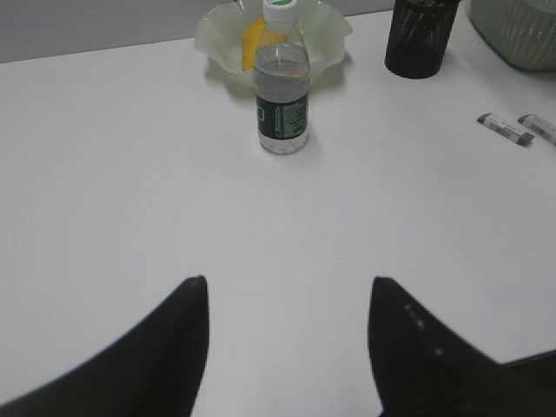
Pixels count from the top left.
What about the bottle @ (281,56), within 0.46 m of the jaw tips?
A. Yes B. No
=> A
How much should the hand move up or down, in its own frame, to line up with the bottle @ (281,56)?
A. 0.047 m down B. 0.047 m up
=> B
